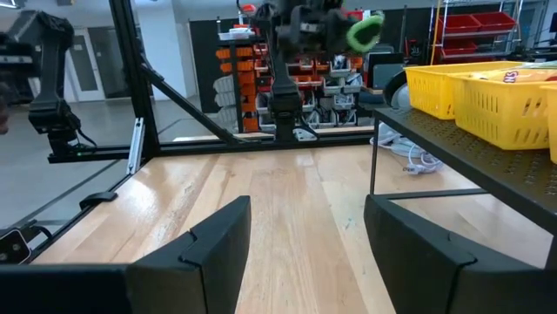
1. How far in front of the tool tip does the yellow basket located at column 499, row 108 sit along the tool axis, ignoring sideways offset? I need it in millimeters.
approximately 133 mm
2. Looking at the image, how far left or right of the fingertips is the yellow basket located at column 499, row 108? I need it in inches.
right by 6.7 in
